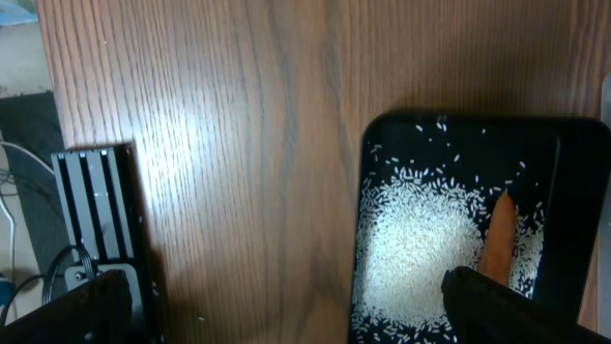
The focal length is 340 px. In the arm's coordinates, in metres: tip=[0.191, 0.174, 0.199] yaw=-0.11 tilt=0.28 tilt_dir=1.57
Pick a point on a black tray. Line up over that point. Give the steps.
Black tray: pixel (572, 188)
Where the gripper would land: (290, 162)
Gap right in the picture: about 0.236 m
Gap up in the picture: about -0.013 m
Picture right, in the arm's axes = (cos(yaw), sin(yaw)) = (cos(-0.11), sin(-0.11)) = (0.994, -0.110)
Picture up, in the arm's axes = (-sin(yaw), cos(yaw)) = (0.110, 0.994)
Move = gap right * picture right + gap up * picture up = 0.236 * (0.994, -0.110) + (-0.013) * (0.110, 0.994) = (0.233, -0.039) m
Goal = tip + move = (0.191, 0.174) + (0.233, -0.039) = (0.424, 0.135) m
Length of the move = sqrt(0.233^2 + (-0.039)^2) = 0.236 m
Already lined up (within 0.02 m)? 0.236 >= 0.02, so no
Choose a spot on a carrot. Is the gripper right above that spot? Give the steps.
Carrot: pixel (497, 238)
Where the gripper would land: (290, 162)
Gap right in the picture: about 0.181 m
Gap up in the picture: about -0.060 m
Picture right, in the arm's axes = (cos(yaw), sin(yaw)) = (cos(-0.11), sin(-0.11)) = (0.994, -0.110)
Picture up, in the arm's axes = (-sin(yaw), cos(yaw)) = (0.110, 0.994)
Move = gap right * picture right + gap up * picture up = 0.181 * (0.994, -0.110) + (-0.060) * (0.110, 0.994) = (0.173, -0.080) m
Goal = tip + move = (0.191, 0.174) + (0.173, -0.080) = (0.364, 0.094) m
Length of the move = sqrt(0.173^2 + (-0.080)^2) = 0.191 m
Lined up (within 0.02 m)? 0.191 >= 0.02, so no
